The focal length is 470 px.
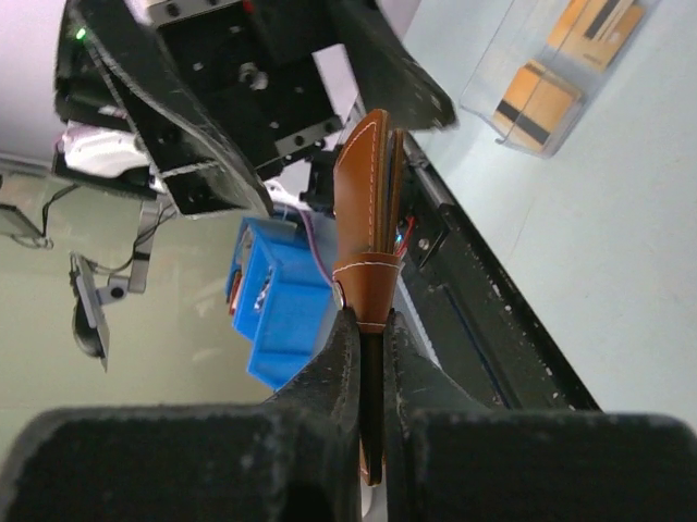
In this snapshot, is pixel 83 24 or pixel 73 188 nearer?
pixel 83 24

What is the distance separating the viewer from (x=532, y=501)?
0.030m

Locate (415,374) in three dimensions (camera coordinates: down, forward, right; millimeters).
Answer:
(22, 91, 13)

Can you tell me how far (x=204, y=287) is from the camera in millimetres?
1491

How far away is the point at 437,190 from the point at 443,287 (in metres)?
0.130

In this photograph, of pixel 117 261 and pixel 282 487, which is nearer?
pixel 282 487

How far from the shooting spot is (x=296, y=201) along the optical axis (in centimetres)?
56.1

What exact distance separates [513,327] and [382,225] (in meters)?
0.357

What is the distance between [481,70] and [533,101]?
131mm

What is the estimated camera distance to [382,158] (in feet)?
0.424

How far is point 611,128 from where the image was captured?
378 millimetres

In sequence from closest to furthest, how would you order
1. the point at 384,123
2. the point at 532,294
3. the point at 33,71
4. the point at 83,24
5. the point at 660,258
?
the point at 384,123 → the point at 83,24 → the point at 660,258 → the point at 532,294 → the point at 33,71

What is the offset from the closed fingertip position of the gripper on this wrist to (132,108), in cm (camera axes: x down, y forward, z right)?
(-8.6, 6.4, -10.5)

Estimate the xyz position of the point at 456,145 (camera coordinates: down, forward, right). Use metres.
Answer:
(-0.143, 0.569, 0.134)

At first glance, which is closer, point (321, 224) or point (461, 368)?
point (461, 368)

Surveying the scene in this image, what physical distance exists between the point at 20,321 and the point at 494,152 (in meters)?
1.389

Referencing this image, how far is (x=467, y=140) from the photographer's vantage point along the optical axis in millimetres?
552

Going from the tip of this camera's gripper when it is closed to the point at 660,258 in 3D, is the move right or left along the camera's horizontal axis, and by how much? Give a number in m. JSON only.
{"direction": "right", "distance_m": 0.219}

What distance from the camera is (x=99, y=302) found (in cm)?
85.1

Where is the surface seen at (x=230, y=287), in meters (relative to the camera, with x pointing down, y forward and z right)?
(0.059, 1.052, -0.259)

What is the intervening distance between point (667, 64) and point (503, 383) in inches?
11.92

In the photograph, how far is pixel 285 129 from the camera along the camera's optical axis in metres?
0.258

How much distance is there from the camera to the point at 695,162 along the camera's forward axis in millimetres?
313

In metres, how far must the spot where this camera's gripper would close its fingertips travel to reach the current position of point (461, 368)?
0.378

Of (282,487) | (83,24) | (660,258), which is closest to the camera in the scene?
(282,487)

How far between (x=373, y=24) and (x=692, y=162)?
0.252 metres

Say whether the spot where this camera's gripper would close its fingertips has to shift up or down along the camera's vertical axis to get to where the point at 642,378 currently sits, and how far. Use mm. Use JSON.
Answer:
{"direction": "down", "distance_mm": 68}
